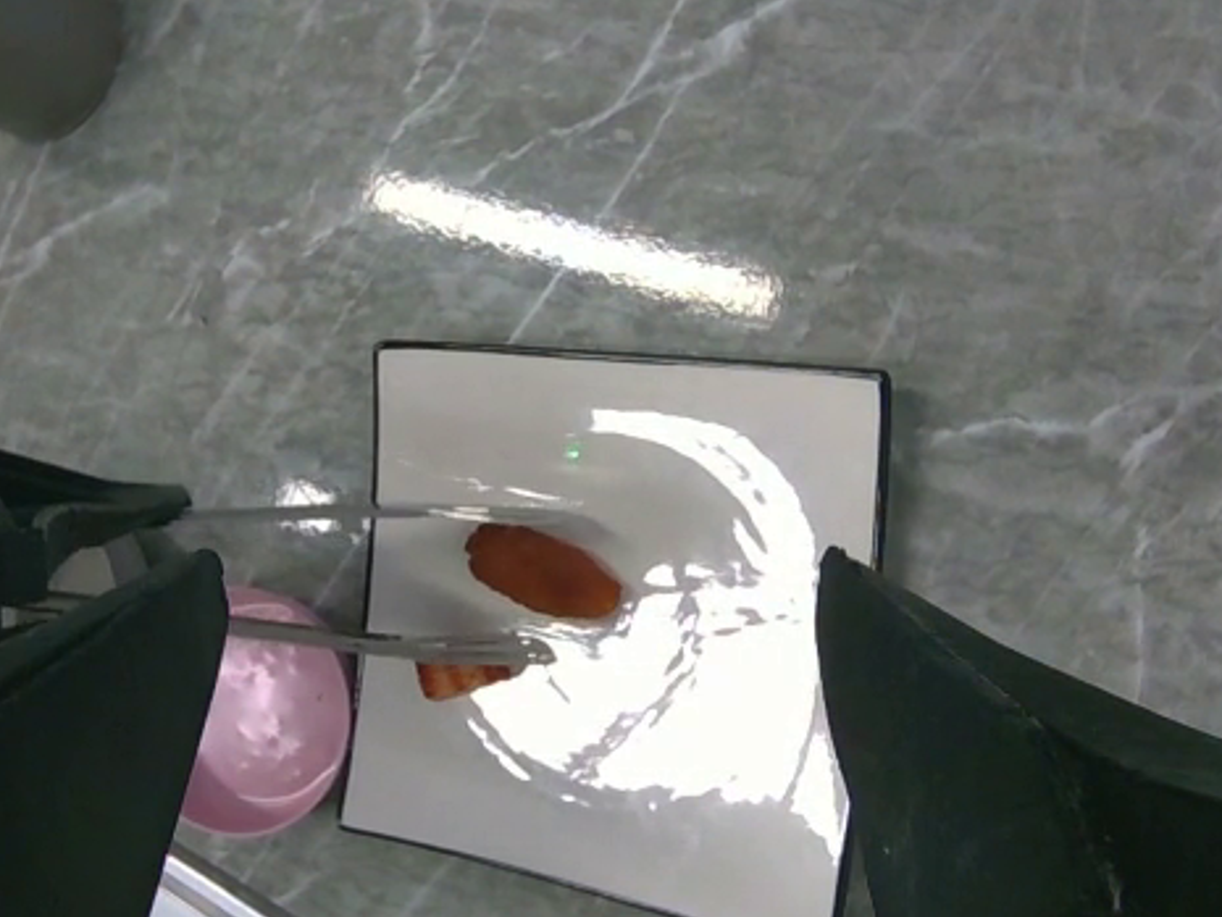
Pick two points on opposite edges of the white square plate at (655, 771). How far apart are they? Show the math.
Real size ≈ 21.1 cm
Edges: (595, 888), (635, 361)
Apparent size = √((635 - 595)² + (888 - 361)²) = 529 px
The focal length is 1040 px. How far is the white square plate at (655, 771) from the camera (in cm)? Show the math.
Depth = focal length · real size / apparent size = 1040 · 21.1 / 529 = 41.5 cm
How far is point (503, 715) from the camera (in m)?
0.432
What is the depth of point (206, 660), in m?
0.142
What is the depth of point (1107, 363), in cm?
35.7
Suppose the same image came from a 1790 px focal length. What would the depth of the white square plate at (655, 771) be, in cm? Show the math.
Depth = focal length · real size / apparent size = 1790 · 21.1 / 529 = 71.4 cm
